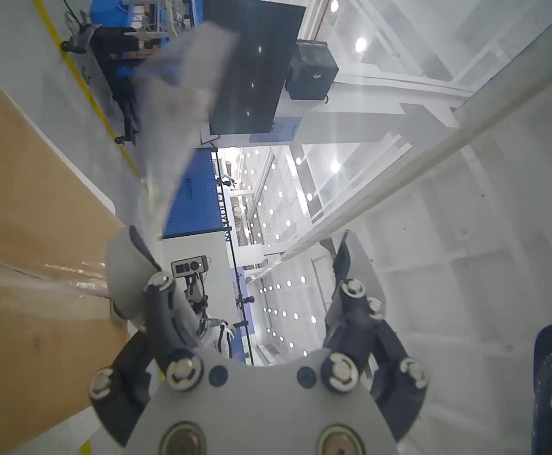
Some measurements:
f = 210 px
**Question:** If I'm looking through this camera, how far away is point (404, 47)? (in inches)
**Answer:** 130.8

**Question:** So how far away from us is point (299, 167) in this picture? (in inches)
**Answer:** 215.0

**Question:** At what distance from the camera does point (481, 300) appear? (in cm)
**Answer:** 342.9

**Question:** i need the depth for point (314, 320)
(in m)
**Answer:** 6.224

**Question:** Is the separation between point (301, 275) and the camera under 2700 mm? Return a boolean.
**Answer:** false

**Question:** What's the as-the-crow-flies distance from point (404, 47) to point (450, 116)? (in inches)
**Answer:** 56.9

